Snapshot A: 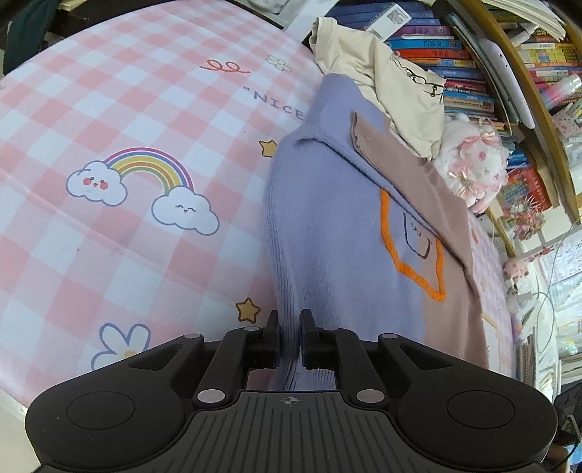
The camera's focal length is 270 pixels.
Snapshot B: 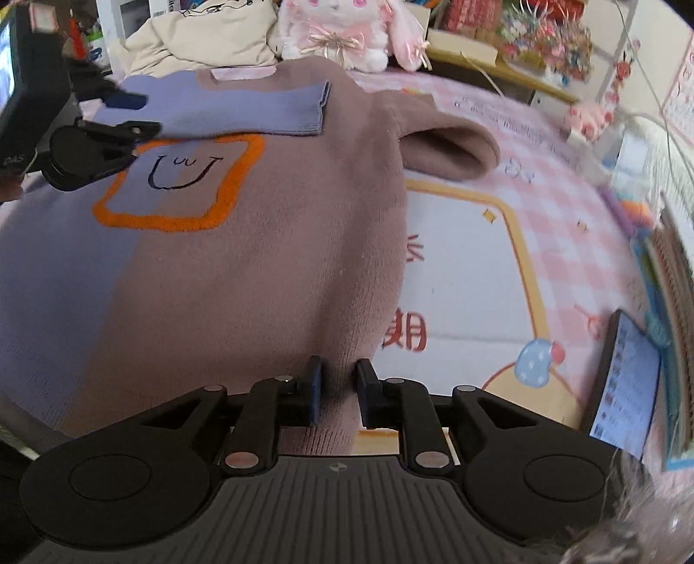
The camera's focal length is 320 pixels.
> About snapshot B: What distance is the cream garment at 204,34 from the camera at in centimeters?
36.5
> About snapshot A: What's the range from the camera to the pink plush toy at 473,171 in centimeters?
45.2
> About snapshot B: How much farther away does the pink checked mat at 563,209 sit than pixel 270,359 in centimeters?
12.6
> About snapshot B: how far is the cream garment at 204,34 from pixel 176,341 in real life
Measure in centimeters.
50.1
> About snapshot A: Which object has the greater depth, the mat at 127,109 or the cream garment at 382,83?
cream garment
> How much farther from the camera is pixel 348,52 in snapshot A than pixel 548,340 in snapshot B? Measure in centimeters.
17.3
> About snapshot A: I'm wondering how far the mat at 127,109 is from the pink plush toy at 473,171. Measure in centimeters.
58.0
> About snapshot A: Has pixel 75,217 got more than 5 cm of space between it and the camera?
Yes
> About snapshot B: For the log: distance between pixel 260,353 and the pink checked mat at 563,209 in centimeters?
32.5
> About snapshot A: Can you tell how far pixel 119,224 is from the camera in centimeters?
13.2
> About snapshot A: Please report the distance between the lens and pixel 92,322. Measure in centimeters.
10.6
